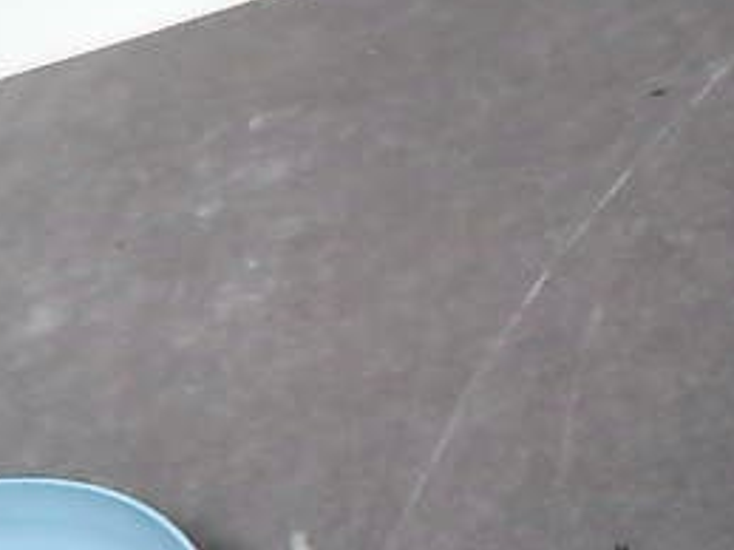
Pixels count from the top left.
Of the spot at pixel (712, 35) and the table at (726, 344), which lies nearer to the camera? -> the table at (726, 344)
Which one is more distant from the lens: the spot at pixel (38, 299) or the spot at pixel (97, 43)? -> the spot at pixel (97, 43)
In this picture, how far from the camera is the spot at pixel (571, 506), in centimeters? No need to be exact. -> 32 centimetres
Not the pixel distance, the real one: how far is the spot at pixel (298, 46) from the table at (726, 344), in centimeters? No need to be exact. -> 37 centimetres
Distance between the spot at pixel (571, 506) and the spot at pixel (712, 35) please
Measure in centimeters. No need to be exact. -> 28 centimetres
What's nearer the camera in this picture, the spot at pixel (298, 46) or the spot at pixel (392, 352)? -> the spot at pixel (392, 352)
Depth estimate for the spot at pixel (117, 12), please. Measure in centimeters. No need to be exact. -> 78 centimetres
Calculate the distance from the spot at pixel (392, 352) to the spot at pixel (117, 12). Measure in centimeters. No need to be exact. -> 45 centimetres
